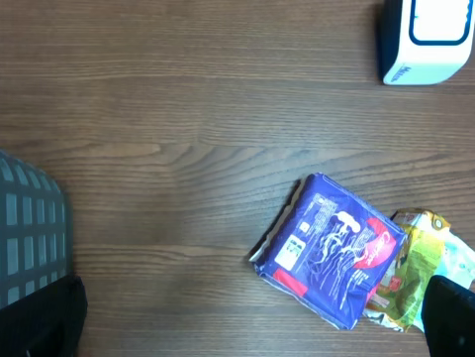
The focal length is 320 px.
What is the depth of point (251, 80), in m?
0.419
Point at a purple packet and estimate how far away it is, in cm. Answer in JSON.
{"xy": [323, 257], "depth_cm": 34.0}
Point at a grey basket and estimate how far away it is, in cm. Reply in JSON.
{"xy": [0, 206], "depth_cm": 23.2}
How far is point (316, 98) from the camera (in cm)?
42.2
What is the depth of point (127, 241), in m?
0.386
